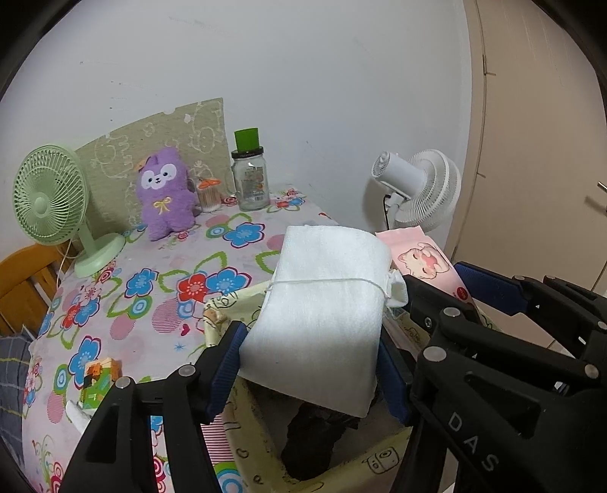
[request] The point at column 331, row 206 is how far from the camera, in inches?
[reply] The point at column 331, row 206 sits about 30.9 in away.
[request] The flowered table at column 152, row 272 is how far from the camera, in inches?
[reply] The flowered table at column 152, row 272 sits about 14.3 in away.
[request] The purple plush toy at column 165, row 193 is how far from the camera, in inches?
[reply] The purple plush toy at column 165, row 193 sits about 17.1 in away.
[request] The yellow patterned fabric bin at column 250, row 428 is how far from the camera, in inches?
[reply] The yellow patterned fabric bin at column 250, row 428 sits about 4.4 in away.
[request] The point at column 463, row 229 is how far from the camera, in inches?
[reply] The point at column 463, row 229 sits about 40.2 in away.
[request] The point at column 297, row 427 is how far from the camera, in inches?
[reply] The point at column 297, row 427 sits about 6.0 in away.
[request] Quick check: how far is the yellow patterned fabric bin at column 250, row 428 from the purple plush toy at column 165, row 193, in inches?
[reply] roughly 19.5 in
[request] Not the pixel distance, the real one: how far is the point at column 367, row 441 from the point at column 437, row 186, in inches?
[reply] About 25.6 in.
